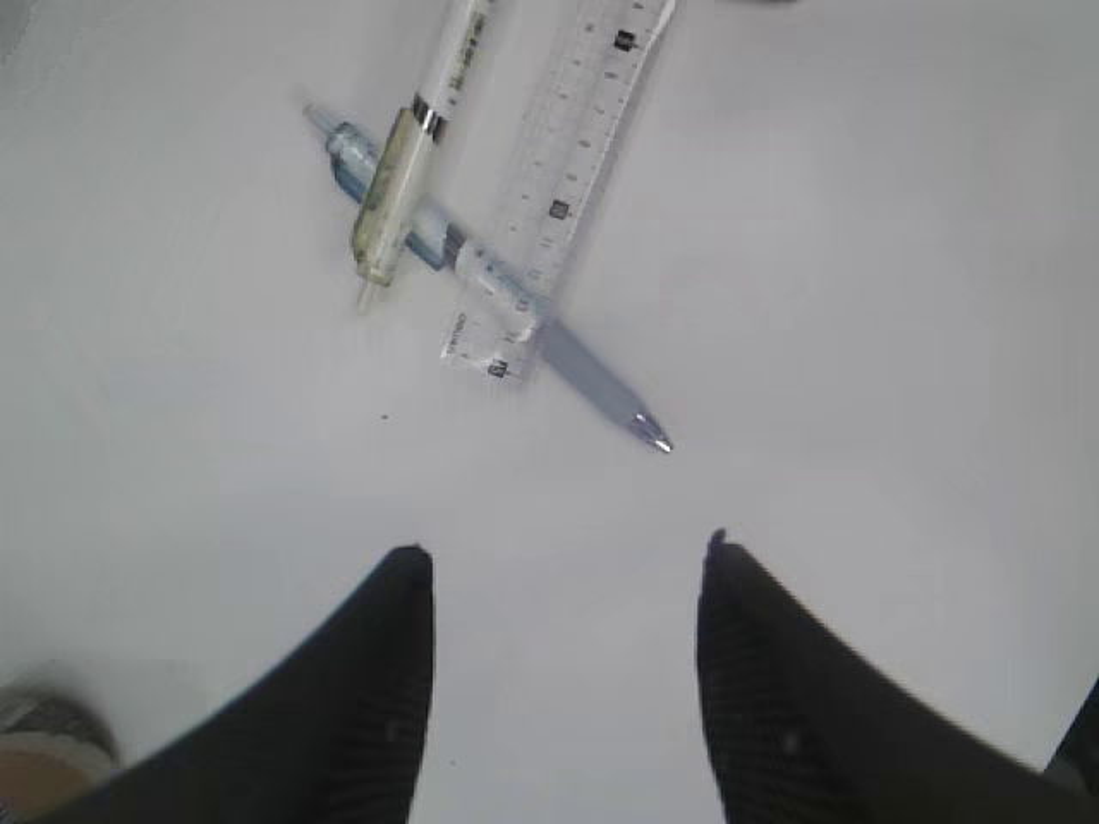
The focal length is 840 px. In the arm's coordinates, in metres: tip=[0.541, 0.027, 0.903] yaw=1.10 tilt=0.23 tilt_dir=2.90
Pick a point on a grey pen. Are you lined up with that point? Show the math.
Grey pen: pixel (440, 244)
Going straight down, the gripper lands at: (585, 419)
Error right in the image ≈ -0.043 m
Error up in the image ≈ 0.054 m
Image right, in the arm's axes = (cos(yaw), sin(yaw)) = (cos(1.10), sin(1.10)) = (0.454, 0.891)
Image up, in the arm's axes = (-sin(yaw), cos(yaw)) = (-0.891, 0.454)
Move = error right · image right + error up · image up = -0.043 · (0.454, 0.891) + 0.054 · (-0.891, 0.454) = (-0.068, -0.014) m
Target = tip + move = (0.541, 0.027) + (-0.068, -0.014) = (0.473, 0.013) m
Length of the move = √((-0.068)² + (-0.014)²) = 0.069 m
Lined up (within 0.02 m)? 0.069 ≥ 0.02, so no
